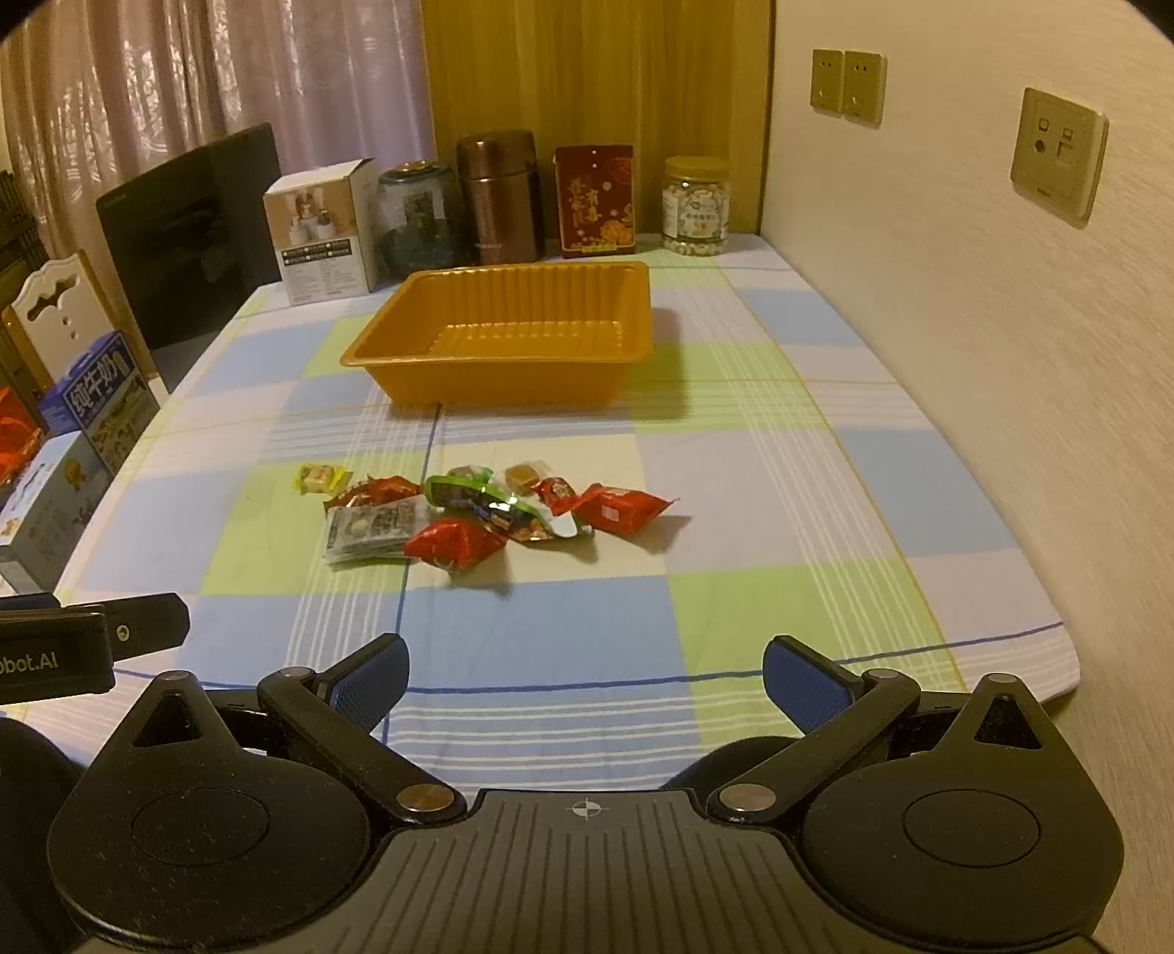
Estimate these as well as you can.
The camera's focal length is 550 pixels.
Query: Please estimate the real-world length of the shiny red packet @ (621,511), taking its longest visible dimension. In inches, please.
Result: close to 2.0 inches
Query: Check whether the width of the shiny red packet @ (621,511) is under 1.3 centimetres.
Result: No.
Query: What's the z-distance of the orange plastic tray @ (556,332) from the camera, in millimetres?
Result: Its depth is about 580 millimetres.
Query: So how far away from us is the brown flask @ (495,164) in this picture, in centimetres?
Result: 62.0 centimetres or so.
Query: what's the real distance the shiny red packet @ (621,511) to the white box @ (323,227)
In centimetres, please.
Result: They're about 59.9 centimetres apart.
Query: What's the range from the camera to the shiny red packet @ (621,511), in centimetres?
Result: That's 35.4 centimetres.
